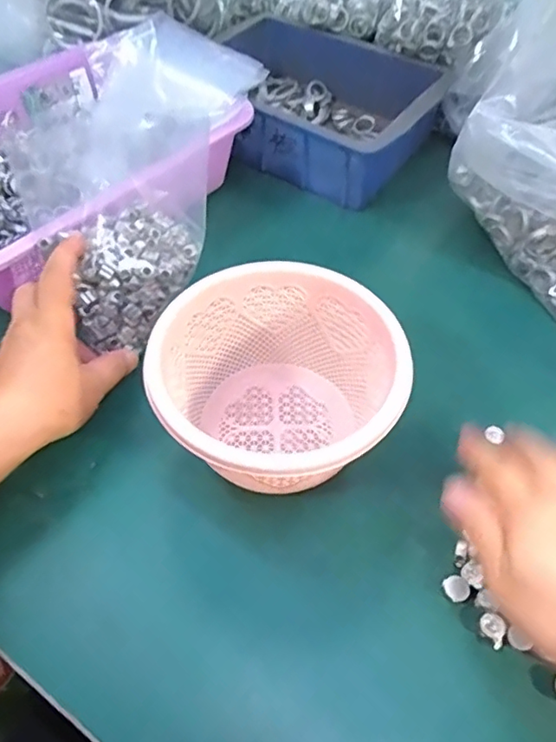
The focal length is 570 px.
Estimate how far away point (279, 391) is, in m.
0.32
